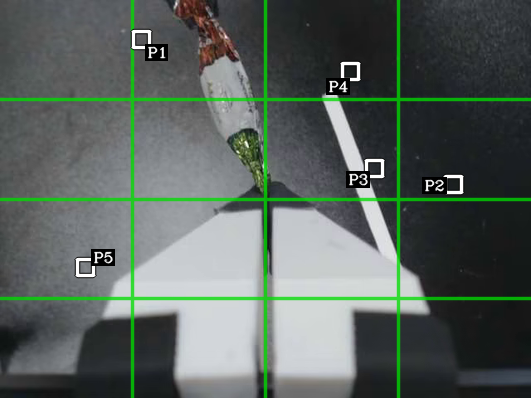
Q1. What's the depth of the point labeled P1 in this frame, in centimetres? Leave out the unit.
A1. 37.8

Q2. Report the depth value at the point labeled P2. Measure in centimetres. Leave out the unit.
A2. 29.8

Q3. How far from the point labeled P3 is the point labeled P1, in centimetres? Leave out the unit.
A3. 19.2

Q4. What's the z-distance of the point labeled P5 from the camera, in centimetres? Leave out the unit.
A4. 38.2

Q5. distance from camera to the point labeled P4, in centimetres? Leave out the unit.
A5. 32.3

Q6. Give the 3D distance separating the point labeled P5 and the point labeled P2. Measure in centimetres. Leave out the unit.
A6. 25.7

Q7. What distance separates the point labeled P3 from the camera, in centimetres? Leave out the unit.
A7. 31.4

